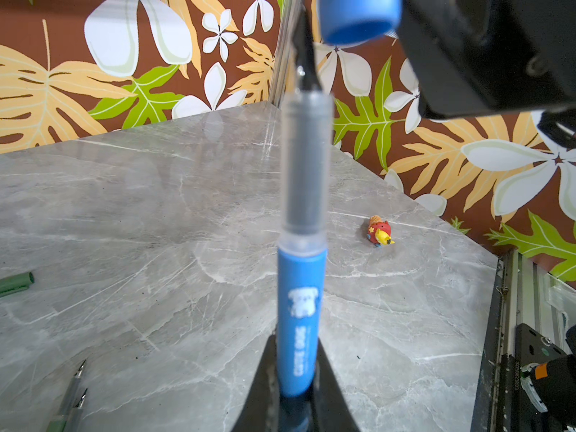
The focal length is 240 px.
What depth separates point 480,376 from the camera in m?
0.325

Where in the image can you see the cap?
[358,18]

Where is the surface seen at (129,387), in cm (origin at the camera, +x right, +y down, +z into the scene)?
(-15.2, 15.4, 23.7)

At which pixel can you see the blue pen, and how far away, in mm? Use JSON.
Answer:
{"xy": [300, 298], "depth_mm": 57}

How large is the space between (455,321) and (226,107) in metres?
0.677

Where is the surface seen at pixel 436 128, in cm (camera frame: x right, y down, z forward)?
(33.3, -18.3, 53.7)

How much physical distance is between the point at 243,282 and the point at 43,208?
29.0 cm

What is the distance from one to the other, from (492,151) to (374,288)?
0.382 meters

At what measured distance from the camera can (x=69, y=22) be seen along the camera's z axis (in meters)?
0.361

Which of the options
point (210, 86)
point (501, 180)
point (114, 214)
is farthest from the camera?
point (210, 86)

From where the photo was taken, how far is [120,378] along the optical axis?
0.240 m

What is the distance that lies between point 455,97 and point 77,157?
53.1 centimetres

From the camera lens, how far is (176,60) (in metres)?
0.502

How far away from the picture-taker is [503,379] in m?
0.326

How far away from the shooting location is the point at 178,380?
24.9cm

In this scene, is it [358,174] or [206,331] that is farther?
[358,174]

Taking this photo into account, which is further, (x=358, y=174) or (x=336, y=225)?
(x=358, y=174)

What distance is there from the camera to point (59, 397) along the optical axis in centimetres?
22.2

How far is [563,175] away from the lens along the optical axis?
1.431ft
